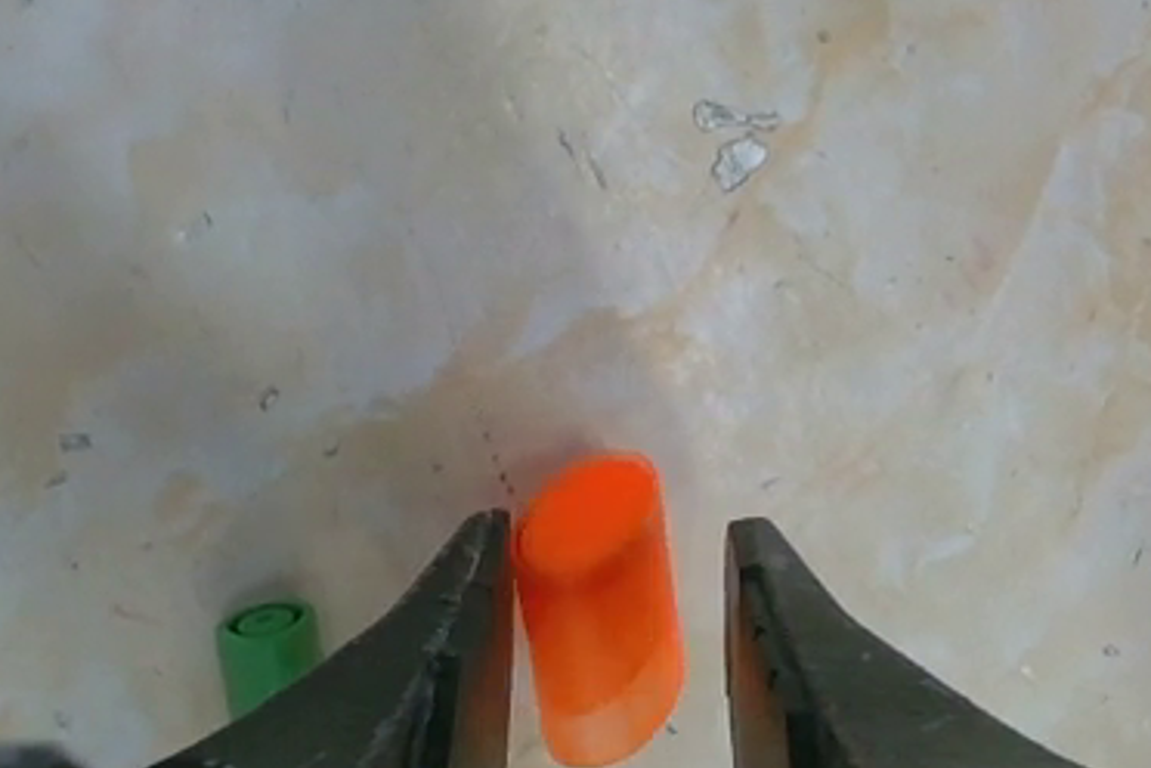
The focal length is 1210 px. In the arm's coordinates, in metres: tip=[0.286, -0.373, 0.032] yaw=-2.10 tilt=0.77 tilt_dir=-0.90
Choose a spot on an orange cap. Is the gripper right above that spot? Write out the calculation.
Orange cap: at (592, 555)
Where the gripper would land: (627, 550)
Error right in the image ≈ -0.005 m
Error up in the image ≈ 0.001 m
Image right, in the arm's axes = (cos(yaw), sin(yaw)) = (cos(-2.10), sin(-2.10)) = (-0.505, -0.863)
Image up, in the arm's axes = (-sin(yaw), cos(yaw)) = (0.863, -0.505)
Move = error right × image right + error up × image up = -0.005 × (-0.505, -0.863) + 0.001 × (0.863, -0.505) = (0.003, 0.004) m
New position = tip + move = (0.286, -0.373) + (0.003, 0.004) = (0.289, -0.369) m
Distance to move = √(0.003² + 0.004²) = 0.005 m
Lined up (within 0.02 m)? 0.005 < 0.02, so yes
